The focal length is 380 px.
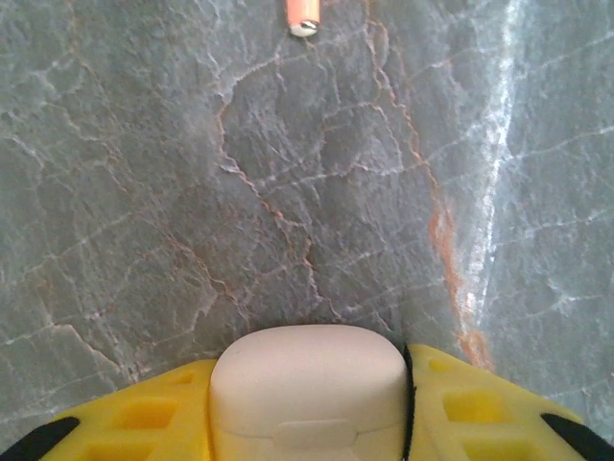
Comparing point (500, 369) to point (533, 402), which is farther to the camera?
point (500, 369)

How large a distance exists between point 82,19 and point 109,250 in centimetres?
4.8

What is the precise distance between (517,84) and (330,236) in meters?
0.052

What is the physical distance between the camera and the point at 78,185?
83 mm

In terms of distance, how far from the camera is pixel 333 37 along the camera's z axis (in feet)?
0.250

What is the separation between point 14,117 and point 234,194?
0.049 m

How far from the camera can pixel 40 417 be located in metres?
0.100

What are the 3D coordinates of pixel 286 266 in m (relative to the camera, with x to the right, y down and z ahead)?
(-0.004, 0.008, 0.089)

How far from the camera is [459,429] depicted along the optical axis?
0.190 ft

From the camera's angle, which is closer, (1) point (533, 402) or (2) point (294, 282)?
(1) point (533, 402)

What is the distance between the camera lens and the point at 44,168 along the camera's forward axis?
8.2cm

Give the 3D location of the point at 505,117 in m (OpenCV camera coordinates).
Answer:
(0.044, -0.025, 0.081)

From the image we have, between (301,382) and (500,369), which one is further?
(500,369)

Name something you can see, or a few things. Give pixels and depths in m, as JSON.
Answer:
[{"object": "pink stem", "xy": [303, 17], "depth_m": 0.072}, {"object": "white case", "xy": [307, 370], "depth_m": 0.075}]

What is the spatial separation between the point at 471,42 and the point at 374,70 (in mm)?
21

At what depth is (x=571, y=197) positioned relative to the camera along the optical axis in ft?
0.283

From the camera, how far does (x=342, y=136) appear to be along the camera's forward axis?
0.082 metres

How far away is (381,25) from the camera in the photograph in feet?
0.249
